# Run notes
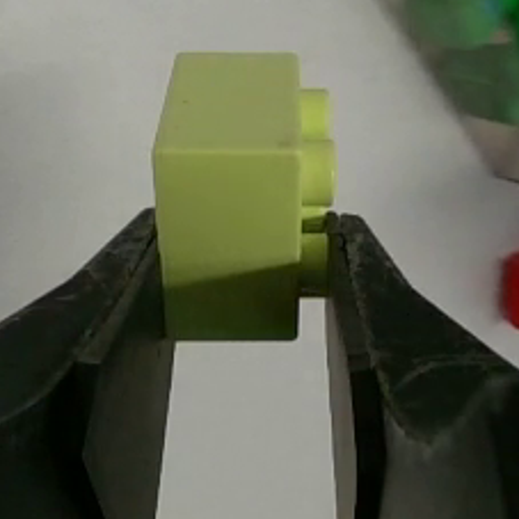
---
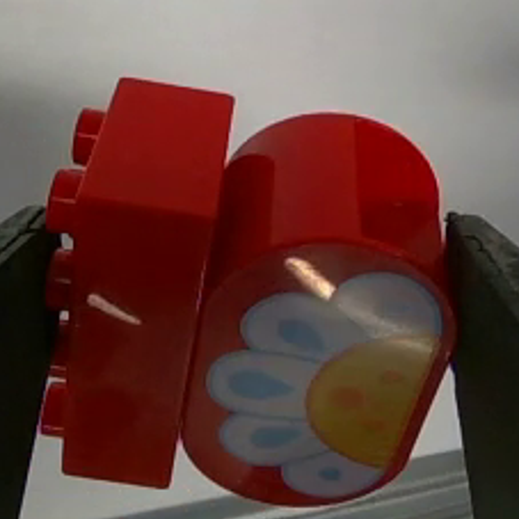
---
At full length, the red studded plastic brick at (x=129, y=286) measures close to 2.6 in.
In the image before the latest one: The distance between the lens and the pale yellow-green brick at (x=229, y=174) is 4.7 in.
